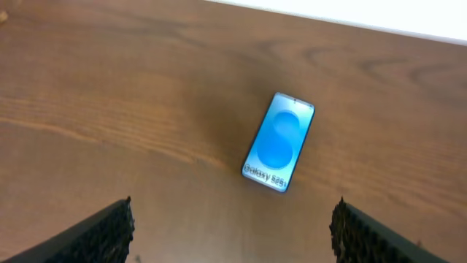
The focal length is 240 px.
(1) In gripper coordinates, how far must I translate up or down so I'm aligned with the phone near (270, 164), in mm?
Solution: down by 134
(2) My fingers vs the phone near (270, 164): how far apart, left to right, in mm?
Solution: right by 54
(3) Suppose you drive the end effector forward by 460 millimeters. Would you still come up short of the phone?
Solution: No
